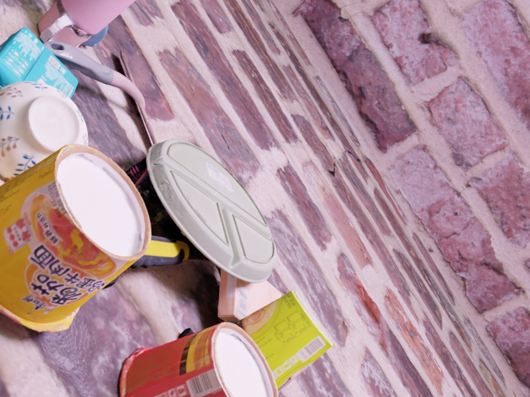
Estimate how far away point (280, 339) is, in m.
0.699
